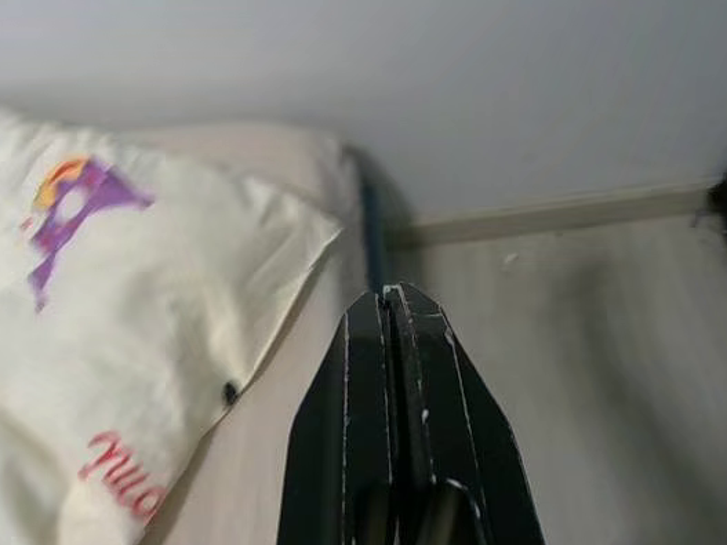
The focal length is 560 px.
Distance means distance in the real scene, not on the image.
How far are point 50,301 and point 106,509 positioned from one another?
0.513 ft

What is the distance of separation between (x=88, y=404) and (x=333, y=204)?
0.264 metres

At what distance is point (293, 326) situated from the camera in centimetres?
47.4

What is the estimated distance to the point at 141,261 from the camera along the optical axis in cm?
42.0

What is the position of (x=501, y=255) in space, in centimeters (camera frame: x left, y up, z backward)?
(-22.0, 2.6, -91.4)

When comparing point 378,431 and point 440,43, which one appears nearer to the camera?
point 378,431

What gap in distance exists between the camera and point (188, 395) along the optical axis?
41.0 centimetres

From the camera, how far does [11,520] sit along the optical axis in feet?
1.224

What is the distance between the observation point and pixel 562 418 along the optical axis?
32.81 inches

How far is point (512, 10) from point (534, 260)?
458 mm

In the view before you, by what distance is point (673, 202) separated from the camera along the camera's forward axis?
870mm

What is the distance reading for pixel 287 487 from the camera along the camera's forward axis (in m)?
0.070

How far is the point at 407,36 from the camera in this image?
55.0 cm

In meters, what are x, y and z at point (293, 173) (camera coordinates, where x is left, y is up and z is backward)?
(0.067, 0.095, -0.543)

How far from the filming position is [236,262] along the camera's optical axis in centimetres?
43.7

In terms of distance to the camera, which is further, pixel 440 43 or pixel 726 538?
pixel 726 538

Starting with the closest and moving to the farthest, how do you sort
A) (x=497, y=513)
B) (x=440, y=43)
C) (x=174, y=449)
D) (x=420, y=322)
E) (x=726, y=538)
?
(x=497, y=513) < (x=420, y=322) < (x=174, y=449) < (x=440, y=43) < (x=726, y=538)

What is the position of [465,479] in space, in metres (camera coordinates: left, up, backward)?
(-0.012, -0.024, -0.067)

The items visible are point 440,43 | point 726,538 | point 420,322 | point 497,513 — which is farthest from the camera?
point 726,538

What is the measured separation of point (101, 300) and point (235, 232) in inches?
4.31

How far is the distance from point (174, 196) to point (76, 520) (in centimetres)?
23.5

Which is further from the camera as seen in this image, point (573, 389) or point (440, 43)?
point (573, 389)

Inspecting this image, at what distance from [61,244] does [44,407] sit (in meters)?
0.123
